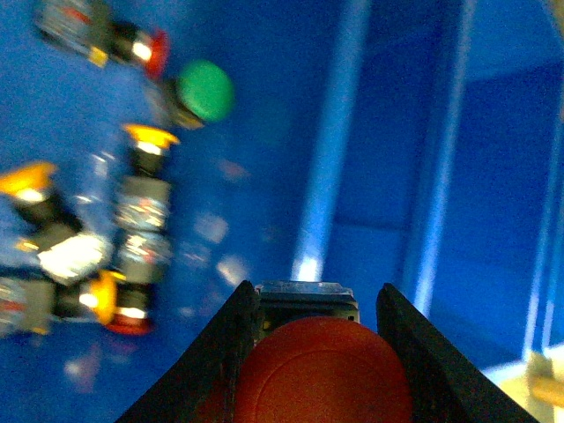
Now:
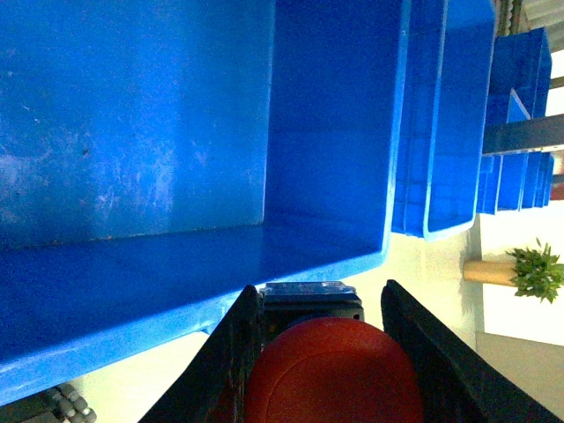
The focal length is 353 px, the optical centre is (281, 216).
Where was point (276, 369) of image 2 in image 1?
on the gripper
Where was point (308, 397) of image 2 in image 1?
moved
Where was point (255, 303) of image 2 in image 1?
on the gripper
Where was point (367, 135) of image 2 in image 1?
[517, 274]
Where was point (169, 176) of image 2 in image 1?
hidden
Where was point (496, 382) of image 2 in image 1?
on the gripper
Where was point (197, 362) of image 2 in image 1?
on the gripper
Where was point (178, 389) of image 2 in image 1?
on the gripper
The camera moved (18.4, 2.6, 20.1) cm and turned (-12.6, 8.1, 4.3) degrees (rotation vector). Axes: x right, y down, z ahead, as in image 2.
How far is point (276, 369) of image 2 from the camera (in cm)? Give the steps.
Match in image 1: it moves with the camera, so can't triangulate
Estimated depth ≈ 6.8 cm
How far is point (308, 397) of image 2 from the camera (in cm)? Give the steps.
Match in image 1: it moved, so can't triangulate
Estimated depth ≈ 6.8 cm
